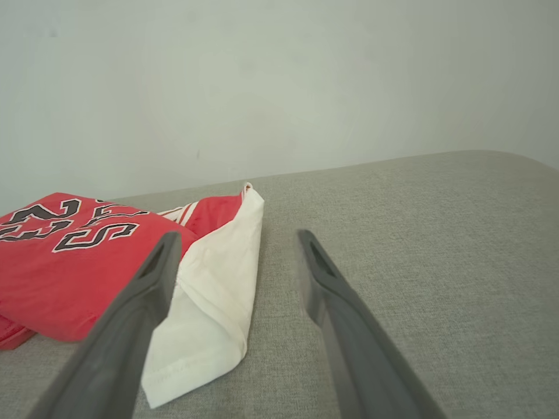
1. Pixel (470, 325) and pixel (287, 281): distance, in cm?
Around 11.5cm.
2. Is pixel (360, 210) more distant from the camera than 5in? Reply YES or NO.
YES.
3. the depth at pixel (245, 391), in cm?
Around 14.8cm.
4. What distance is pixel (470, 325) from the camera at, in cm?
Around 17.4cm.
